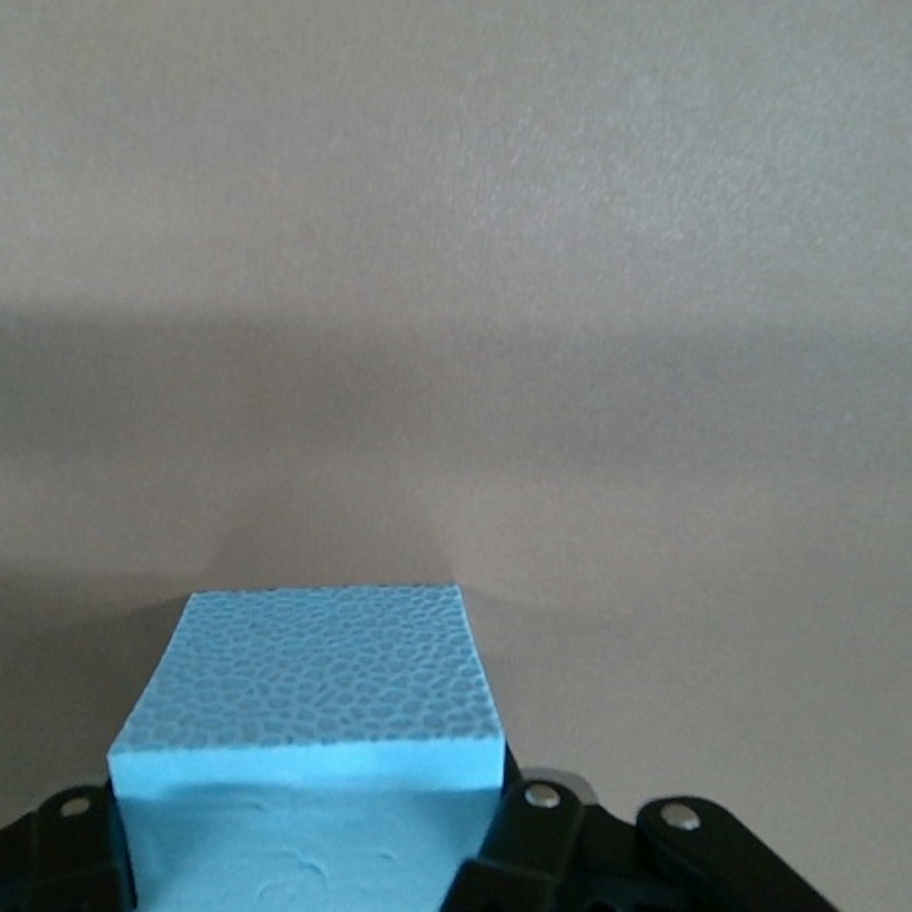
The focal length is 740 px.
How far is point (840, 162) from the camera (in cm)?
14.7
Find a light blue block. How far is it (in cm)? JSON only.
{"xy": [308, 749], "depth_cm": 10.4}
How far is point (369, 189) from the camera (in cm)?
14.4
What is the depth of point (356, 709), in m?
0.114
